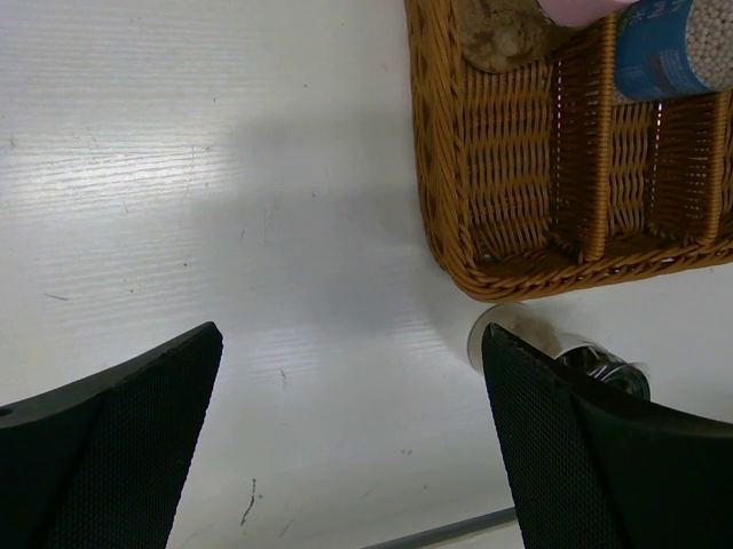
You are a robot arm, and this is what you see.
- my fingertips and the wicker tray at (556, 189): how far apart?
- Around 9.1 in to the wicker tray at (556, 189).
